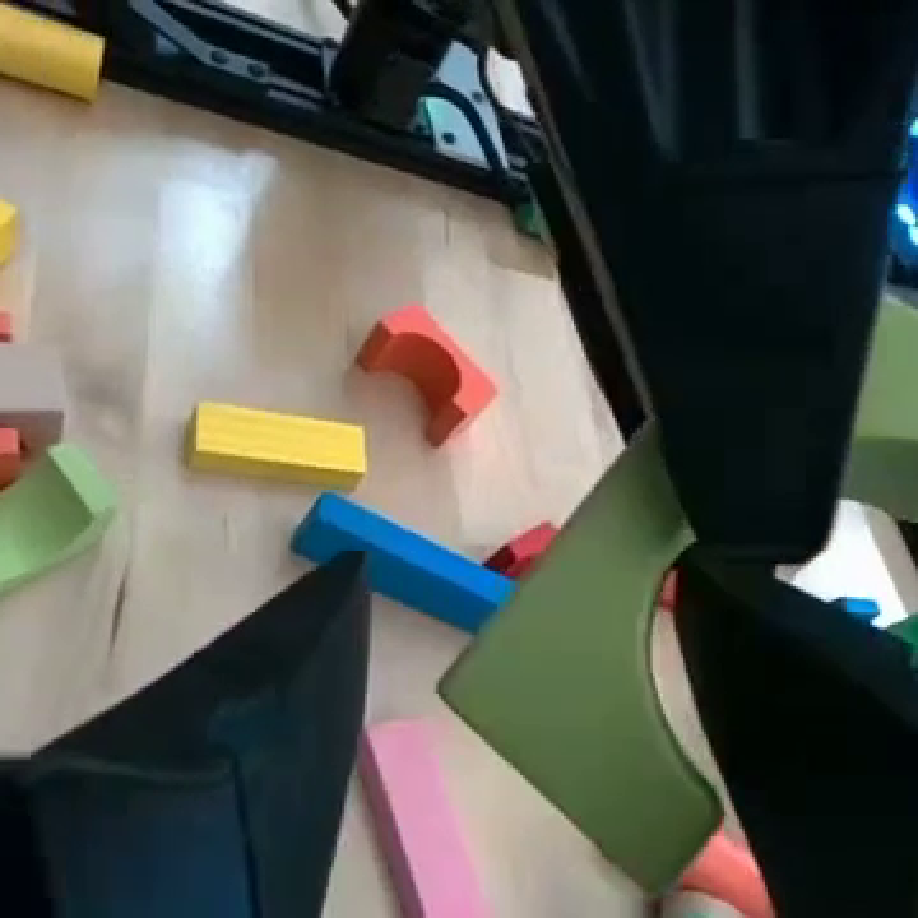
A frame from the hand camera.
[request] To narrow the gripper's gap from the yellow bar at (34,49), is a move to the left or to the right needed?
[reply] left
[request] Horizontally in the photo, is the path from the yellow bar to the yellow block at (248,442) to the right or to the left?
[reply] right
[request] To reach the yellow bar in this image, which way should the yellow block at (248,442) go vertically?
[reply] up
